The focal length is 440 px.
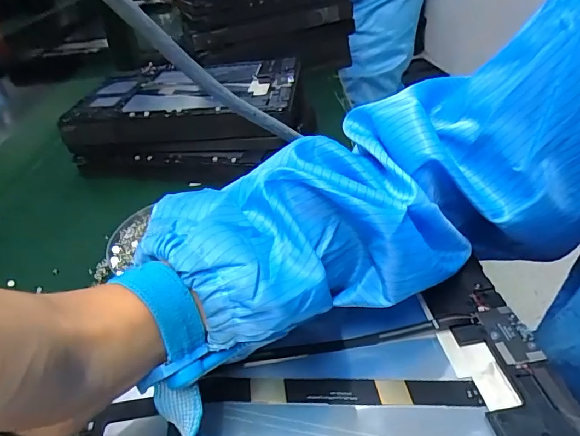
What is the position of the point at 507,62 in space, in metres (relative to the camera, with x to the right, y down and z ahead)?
(0.118, -0.084, 0.238)

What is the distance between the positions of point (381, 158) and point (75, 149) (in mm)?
360

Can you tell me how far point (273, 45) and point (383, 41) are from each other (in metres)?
0.566

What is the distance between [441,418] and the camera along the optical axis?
20.8 centimetres

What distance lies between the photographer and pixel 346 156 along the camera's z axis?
0.778 ft

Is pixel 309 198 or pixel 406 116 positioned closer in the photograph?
pixel 309 198

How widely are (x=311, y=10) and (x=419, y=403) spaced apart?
0.572m

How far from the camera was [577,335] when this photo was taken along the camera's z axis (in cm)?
25.1

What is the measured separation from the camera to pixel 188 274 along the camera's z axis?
0.180m

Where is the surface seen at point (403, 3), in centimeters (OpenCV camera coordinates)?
(27.8, -52.7, 107.5)

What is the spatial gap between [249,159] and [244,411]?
0.843 feet

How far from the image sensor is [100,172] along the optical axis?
0.474 metres

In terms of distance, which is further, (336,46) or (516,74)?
(336,46)

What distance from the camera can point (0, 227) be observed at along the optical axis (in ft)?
1.488

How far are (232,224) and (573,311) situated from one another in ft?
0.667

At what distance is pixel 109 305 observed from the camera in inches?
6.42

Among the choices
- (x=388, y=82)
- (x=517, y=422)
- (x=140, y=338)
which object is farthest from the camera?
(x=388, y=82)

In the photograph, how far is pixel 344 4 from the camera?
64.0 centimetres

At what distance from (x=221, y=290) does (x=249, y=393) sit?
78 mm

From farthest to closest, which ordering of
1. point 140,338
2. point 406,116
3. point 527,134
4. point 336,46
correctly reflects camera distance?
1. point 336,46
2. point 406,116
3. point 527,134
4. point 140,338

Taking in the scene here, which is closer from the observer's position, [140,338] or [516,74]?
[140,338]

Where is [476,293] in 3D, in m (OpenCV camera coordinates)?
(0.112, 0.046, 0.264)

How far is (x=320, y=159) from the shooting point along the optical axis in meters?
0.241
